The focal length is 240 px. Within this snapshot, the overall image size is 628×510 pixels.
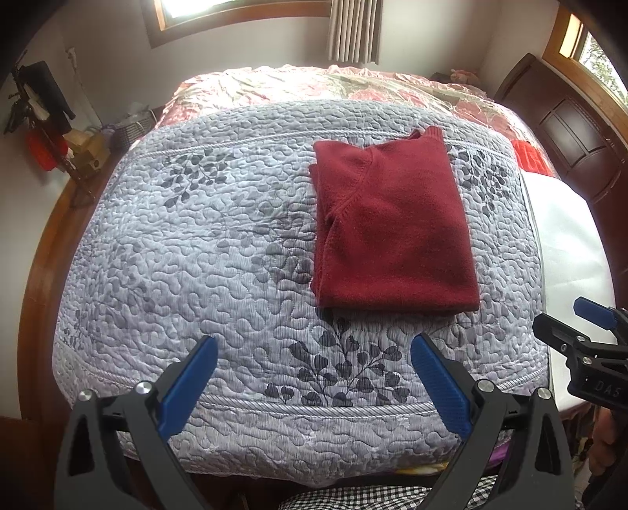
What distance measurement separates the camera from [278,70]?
3.507 ft

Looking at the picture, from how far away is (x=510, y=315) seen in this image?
253 mm

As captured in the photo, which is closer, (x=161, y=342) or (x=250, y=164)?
(x=161, y=342)

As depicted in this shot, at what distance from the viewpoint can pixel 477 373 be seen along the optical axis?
0.229 m

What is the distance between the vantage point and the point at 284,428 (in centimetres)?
22.3

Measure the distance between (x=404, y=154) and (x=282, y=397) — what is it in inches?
13.93

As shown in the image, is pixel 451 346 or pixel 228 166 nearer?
pixel 451 346

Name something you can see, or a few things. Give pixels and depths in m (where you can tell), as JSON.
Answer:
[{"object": "dark red sweater", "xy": [392, 223], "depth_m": 0.266}, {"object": "grey quilted bedspread", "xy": [196, 255], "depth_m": 0.303}, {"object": "pink floral cover", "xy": [314, 84], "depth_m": 1.016}, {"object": "dark wooden headboard", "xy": [569, 130]}]

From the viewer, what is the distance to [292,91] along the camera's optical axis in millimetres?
984

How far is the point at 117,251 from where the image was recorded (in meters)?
0.314

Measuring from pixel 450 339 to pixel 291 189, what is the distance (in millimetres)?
301

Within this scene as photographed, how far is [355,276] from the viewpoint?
0.815 ft

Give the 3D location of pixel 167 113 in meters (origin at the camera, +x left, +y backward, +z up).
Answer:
(0.811, -0.941, 0.832)

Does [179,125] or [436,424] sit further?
[179,125]

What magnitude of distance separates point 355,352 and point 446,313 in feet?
0.406

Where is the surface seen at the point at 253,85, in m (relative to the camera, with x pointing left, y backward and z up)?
(0.326, -1.000, 0.965)

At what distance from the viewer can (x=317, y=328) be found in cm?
26.2

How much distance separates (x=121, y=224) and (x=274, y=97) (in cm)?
98.2
